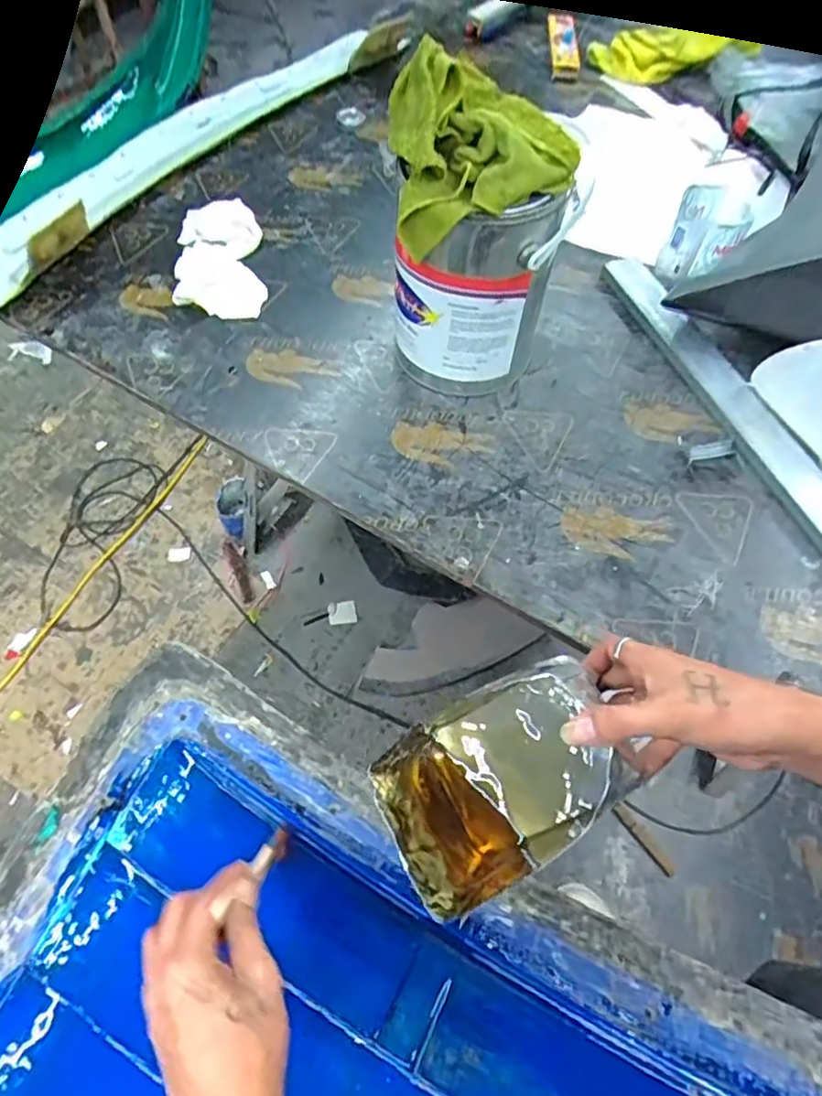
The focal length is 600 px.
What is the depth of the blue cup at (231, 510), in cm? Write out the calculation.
Edges: (235, 476), (235, 541)
Actual size ≈ 16.8 cm
Apparent size = 541 - 476 = 65 px
Depth = focal length * actual size / apparent size = 600 * 16.8 / 65 = 155.1 cm
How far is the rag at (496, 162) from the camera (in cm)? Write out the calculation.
Edges: (425, 34), (423, 261)
Actual size ≈ 20.6 cm
Apparent size = sqrt((425 - 423)^2 + (261 - 34)^2) = 227 px
Depth = focal length * actual size / apparent size = 600 * 20.6 / 227 = 54.4 cm
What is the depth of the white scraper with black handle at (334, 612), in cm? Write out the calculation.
Edges: (303, 622), (358, 615)
Actual size ≈ 13.9 cm
Apparent size = sqrt((358 - 303)^2 + (622 - 615)^2) = 55 px
Depth = focal length * actual size / apparent size = 600 * 13.9 / 55 = 151.6 cm
